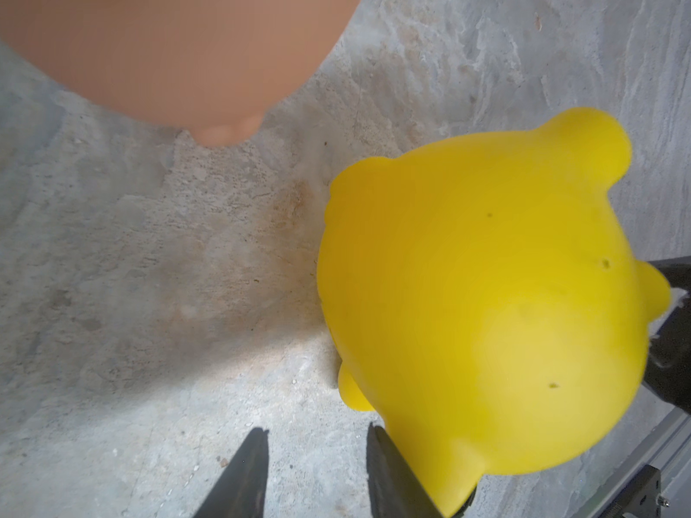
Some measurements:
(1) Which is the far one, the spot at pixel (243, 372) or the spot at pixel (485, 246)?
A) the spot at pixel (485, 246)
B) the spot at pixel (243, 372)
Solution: B
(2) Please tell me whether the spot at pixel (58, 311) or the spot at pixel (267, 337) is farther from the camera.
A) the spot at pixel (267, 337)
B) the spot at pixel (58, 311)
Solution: A
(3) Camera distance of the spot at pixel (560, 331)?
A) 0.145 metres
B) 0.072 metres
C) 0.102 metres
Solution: B
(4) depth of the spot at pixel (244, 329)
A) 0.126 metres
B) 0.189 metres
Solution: A
